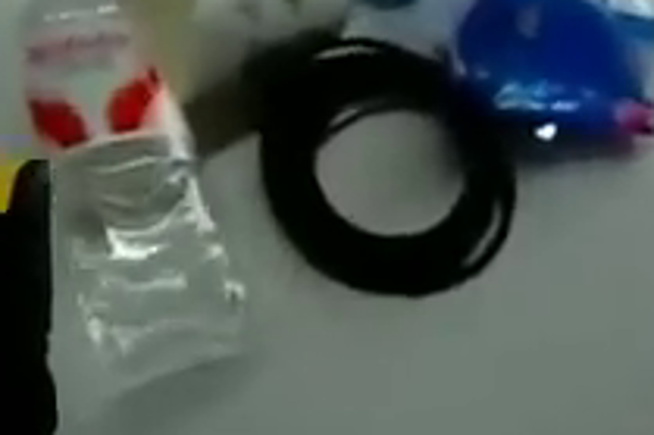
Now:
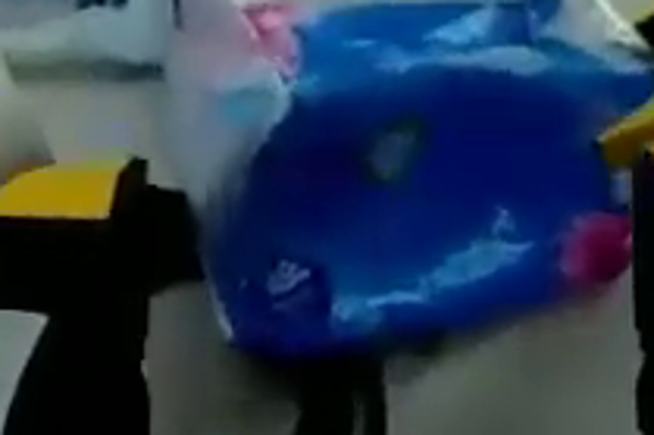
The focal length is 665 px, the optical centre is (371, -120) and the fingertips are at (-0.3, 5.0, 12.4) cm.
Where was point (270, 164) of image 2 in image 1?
[479, 9]
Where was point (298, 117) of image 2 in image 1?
out of view
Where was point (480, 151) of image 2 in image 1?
[573, 43]
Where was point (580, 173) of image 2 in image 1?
[626, 76]
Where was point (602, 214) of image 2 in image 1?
[638, 104]
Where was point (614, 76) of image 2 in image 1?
[646, 21]
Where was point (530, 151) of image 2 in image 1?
[599, 52]
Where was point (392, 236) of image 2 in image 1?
[529, 71]
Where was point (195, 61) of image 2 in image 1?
out of view
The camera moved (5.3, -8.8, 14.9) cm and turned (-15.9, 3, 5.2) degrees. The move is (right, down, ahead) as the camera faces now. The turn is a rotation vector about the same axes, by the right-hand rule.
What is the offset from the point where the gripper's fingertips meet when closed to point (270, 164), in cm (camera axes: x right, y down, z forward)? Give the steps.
Same point in image 1: (479, 9)
Lens distortion: significant, but it mostly cancels in the depth
With the camera's turn undone = (479, 9) rotated by (15.9, -3, -5.2) degrees = (445, -186)
Shift in y = -186 - 164 = -350 px
Pixels from centre = -186 - (-120) = -66 px
Depth = (focal length * move down - pixels from centre * move ahead) / shift = (665 * (-8.8) - (-66) * 14.9) / (-350) = (-5852 - (-983.4)) / (-350) = -4868.6 / (-350) = 13.9 cm
Right of the camera: about -2.3 cm
Down from the camera: about 6.4 cm
From the fingertips = (right, down, depth) - fingertips = (-2.3, 6.4, 13.9) - (-0.3, 5.0, 12.4) = (-2.0, 1.4, 1.5) cm
Would the fingertips close on that exact spot? maybe
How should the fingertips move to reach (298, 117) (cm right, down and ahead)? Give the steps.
Same point in image 1: out of view, so can't triangulate
Depth by eye: about 13.4 cm
Right of the camera: about -1.5 cm
Down from the camera: about 5.0 cm
From the fingertips = (right, down, depth) - fingertips = (-1.5, 5.0, 13.4) - (-0.3, 5.0, 12.4) = (-1.2, 0.0, 1.0) cm
Would the fingertips close on that exact spot? maybe
